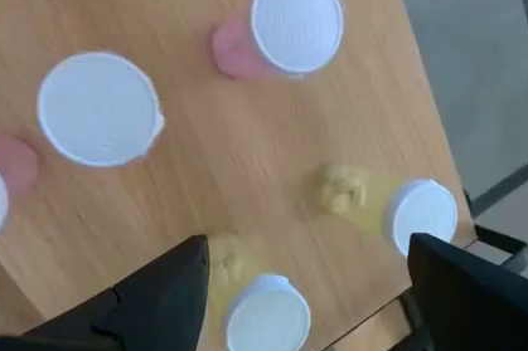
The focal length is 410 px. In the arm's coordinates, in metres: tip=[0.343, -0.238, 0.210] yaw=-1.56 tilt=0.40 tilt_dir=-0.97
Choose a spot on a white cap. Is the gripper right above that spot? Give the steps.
White cap: at (101, 122)
Spot straight below the gripper: (246, 204)
Offset right in the picture: about -0.052 m
Offset up in the picture: about 0.035 m
Picture right, in the arm's axes = (cos(yaw), sin(yaw)) = (cos(-1.56), sin(-1.56)) = (0.011, -1.000)
Picture up, in the arm's axes = (-sin(yaw), cos(yaw)) = (1.000, 0.011)
Move = offset right * picture right + offset up * picture up = -0.052 * (0.011, -1.000) + 0.035 * (1.000, 0.011) = (0.034, 0.052) m
Goal = tip + move = (0.343, -0.238) + (0.034, 0.052) = (0.377, -0.186) m
Distance to move = sqrt(0.034^2 + 0.052^2) = 0.062 m
Lined up (within 0.02 m)? 0.062 >= 0.02, so no
